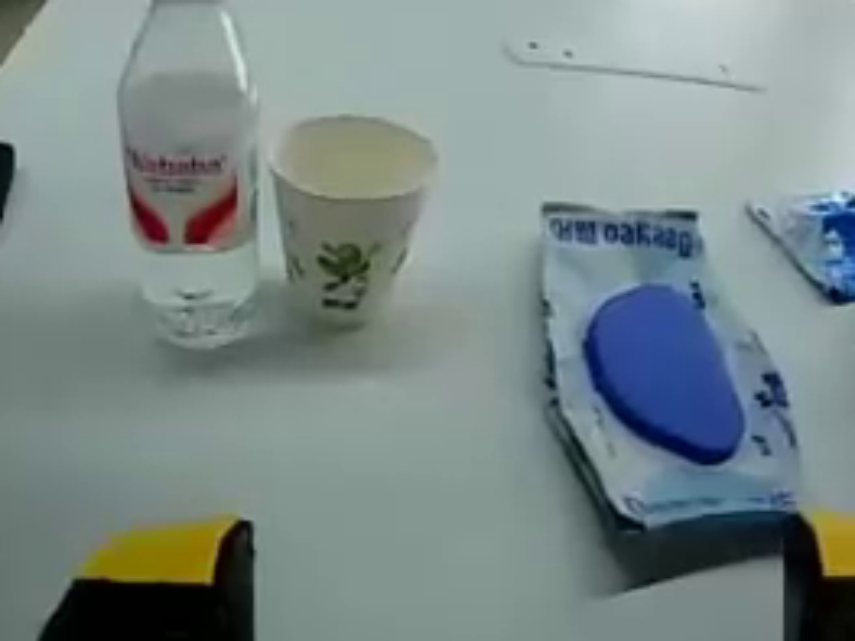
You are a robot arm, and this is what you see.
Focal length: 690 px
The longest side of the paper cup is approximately 9 cm.
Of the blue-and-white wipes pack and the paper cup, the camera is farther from the blue-and-white wipes pack.
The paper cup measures 6 cm across.
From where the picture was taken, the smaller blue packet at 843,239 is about 47 cm away.
